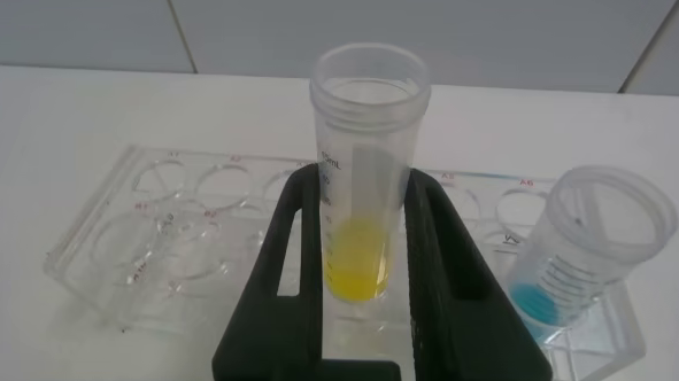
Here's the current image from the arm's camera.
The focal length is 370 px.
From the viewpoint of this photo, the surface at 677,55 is 12in away.
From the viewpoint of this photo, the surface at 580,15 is 11in away.
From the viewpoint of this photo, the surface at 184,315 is 8in away.
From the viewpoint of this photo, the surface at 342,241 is 5in away.
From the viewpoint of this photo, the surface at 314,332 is 3in away.
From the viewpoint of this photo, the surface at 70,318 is 9in away.
